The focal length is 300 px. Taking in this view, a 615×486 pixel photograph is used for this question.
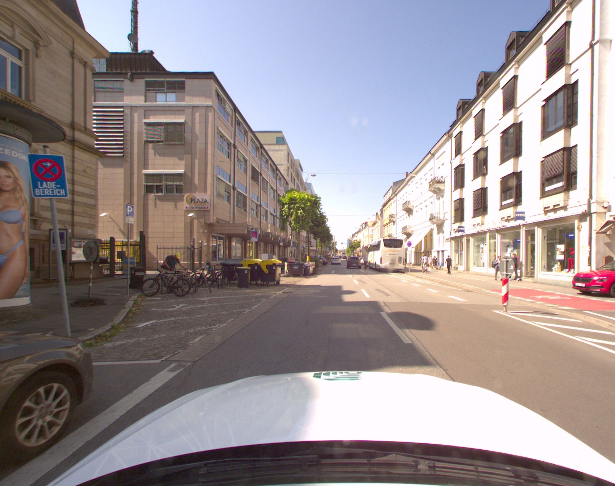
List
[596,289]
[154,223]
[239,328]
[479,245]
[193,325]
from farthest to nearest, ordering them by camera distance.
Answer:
[154,223] > [479,245] > [596,289] > [193,325] > [239,328]

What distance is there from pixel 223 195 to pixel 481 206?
2321 centimetres

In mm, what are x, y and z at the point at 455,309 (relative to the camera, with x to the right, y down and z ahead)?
(4238, 1876, 8179)

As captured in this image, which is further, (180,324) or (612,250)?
(612,250)

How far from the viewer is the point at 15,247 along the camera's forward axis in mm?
6995

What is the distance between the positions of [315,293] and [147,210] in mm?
21343

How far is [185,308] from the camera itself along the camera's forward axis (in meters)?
9.42

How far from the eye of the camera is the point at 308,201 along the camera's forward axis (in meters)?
26.8

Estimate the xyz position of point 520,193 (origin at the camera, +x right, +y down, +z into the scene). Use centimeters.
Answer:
(1437, -332, 1921)

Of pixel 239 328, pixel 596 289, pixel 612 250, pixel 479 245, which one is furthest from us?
pixel 479 245

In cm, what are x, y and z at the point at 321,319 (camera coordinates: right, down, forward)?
(34, 181, 707)

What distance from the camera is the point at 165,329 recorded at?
6.69 metres

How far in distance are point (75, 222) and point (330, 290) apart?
12.7m

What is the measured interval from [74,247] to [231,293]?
26.9ft

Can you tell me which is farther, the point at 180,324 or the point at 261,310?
the point at 261,310

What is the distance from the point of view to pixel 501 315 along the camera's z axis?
7.47 m

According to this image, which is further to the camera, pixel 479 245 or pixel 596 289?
pixel 479 245

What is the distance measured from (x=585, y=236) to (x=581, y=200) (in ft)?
5.89

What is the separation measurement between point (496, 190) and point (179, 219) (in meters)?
26.2

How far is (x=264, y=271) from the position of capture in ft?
55.6

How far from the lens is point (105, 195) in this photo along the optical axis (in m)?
28.2

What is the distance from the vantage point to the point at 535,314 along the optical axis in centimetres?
739

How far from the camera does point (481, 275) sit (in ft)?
71.7
